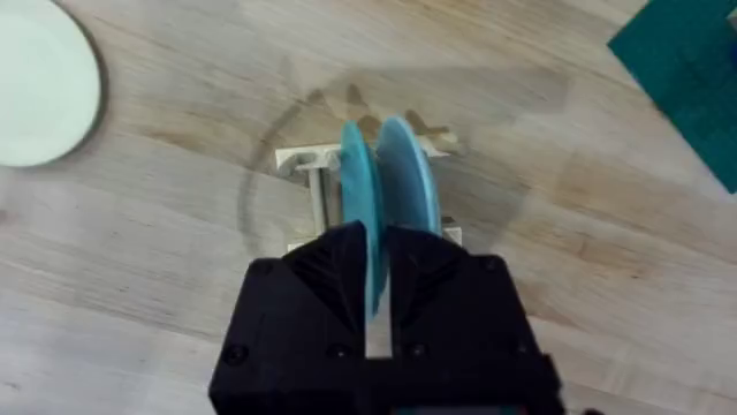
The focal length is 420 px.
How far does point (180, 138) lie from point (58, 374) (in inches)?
8.01

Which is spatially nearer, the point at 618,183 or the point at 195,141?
the point at 195,141

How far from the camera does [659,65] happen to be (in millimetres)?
310

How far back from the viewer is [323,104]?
0.296 m

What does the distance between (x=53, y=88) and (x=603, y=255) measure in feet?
1.365

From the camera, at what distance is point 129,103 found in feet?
0.935

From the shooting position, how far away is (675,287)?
1.144 feet

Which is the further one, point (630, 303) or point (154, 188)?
point (630, 303)

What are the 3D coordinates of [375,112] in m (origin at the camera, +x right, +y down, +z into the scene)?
(0.001, -0.063, 0.300)

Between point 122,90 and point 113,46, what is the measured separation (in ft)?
0.093

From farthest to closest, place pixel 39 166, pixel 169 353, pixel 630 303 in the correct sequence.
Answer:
pixel 630 303, pixel 169 353, pixel 39 166

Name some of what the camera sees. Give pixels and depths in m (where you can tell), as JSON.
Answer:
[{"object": "teal-blue plate", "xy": [386, 189]}, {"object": "dish rack", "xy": [306, 167], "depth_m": 0.286}]

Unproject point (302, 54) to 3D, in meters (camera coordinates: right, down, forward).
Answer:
(-0.049, -0.100, 0.289)

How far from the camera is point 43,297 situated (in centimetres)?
30.5

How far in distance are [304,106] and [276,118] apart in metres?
0.021

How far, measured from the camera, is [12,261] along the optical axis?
0.298 meters

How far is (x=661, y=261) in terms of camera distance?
13.50 inches

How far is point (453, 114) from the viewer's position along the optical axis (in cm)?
30.5
